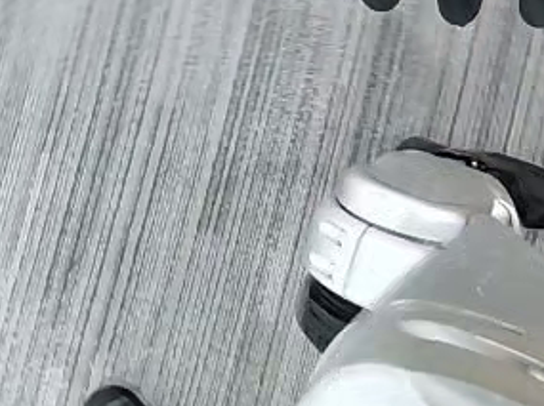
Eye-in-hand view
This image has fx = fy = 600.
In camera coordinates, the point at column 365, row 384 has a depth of 13 cm.
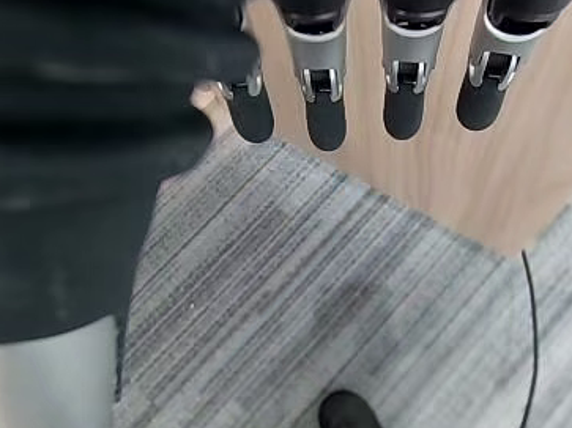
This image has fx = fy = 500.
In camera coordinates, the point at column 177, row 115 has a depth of 6 cm.
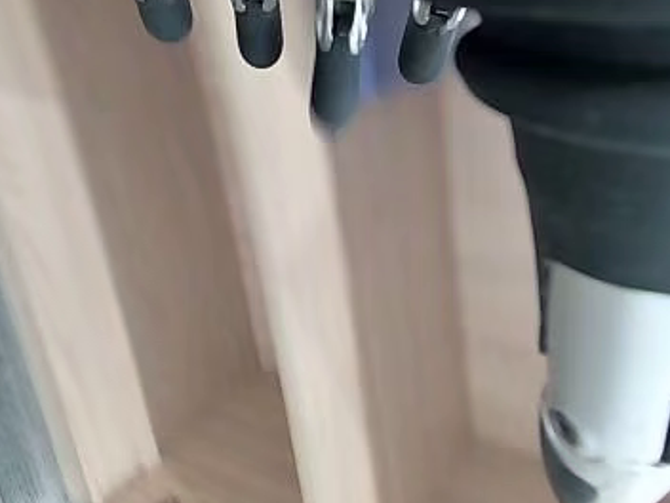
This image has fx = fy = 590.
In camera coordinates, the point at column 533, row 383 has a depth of 77 cm.
